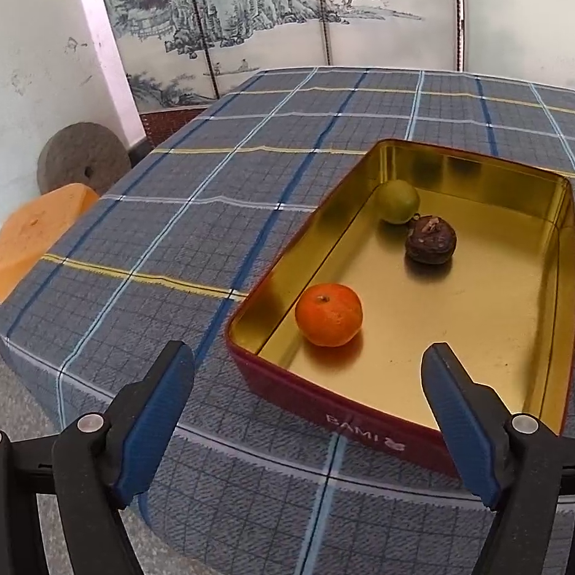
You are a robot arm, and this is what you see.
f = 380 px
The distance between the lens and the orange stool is 69.0 cm.
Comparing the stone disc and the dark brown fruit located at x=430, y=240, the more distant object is the stone disc.
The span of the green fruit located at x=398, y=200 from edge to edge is 3.5 cm.
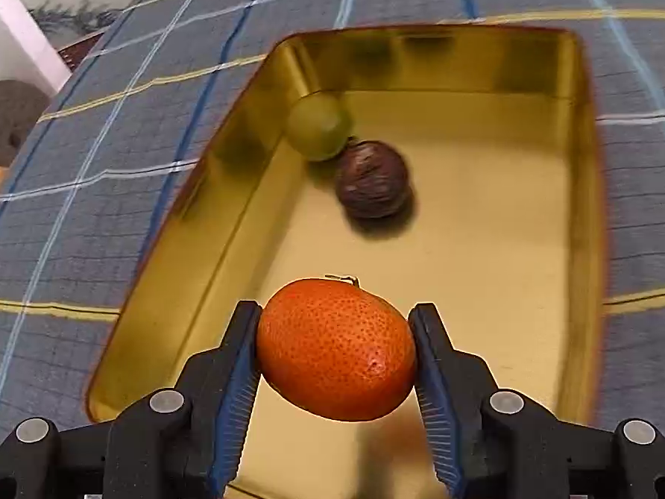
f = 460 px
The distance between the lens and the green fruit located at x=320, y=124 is 23.9 cm.
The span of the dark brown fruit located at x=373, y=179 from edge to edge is 3.5 cm.
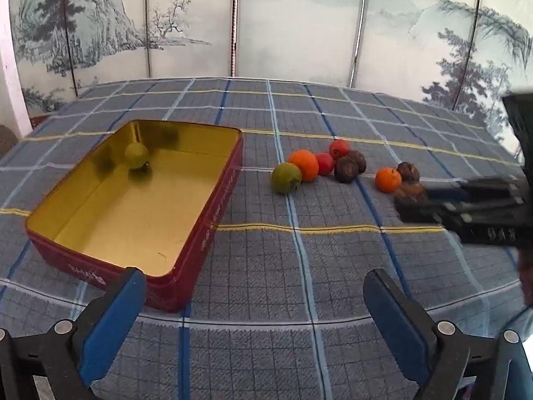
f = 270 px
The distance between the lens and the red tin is 22.5 cm.
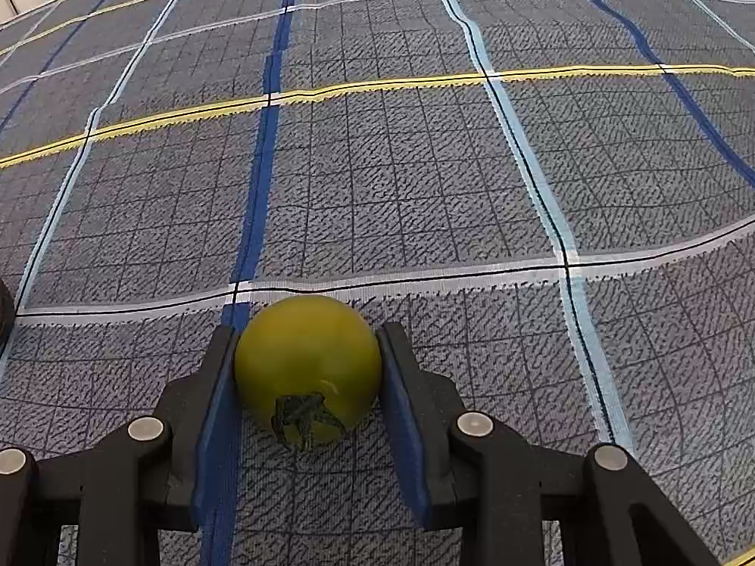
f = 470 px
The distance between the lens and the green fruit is 9.7 cm.
